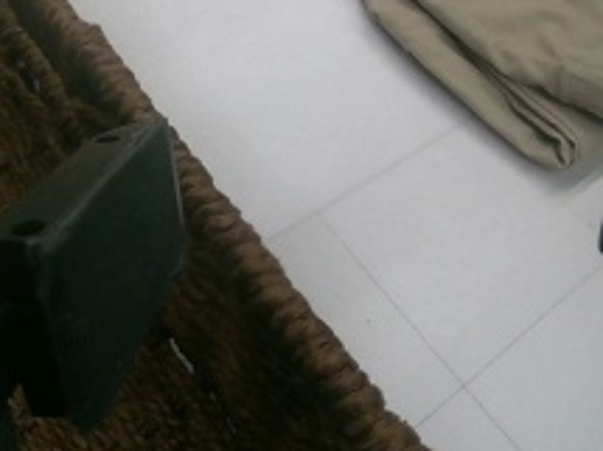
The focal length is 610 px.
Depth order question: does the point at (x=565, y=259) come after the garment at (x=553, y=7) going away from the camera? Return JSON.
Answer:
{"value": false}
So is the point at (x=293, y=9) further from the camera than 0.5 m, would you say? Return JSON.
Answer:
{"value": false}
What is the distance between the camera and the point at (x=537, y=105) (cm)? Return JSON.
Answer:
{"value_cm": 27.4}
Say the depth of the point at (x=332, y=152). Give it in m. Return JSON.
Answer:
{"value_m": 0.275}
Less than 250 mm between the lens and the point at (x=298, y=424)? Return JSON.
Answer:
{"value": true}
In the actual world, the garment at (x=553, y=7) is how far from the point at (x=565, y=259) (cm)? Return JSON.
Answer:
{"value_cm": 13.7}
